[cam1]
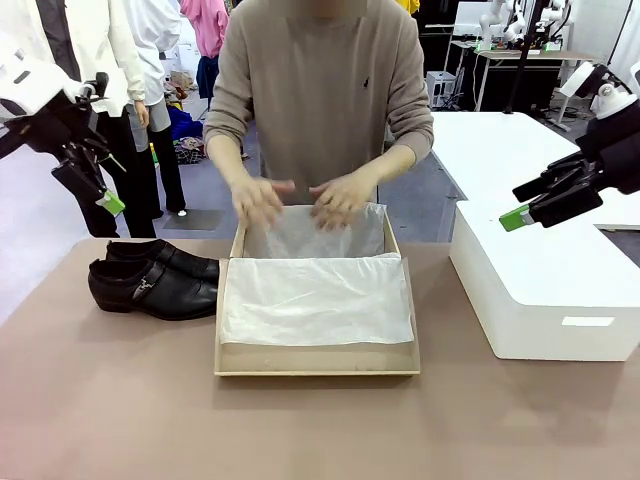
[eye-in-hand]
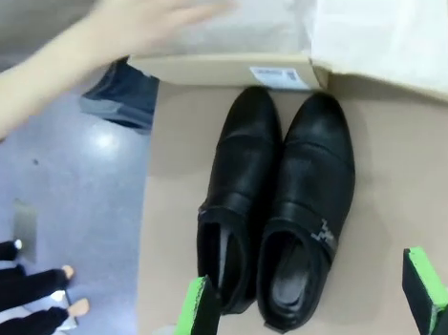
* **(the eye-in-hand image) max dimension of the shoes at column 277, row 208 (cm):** 27.0
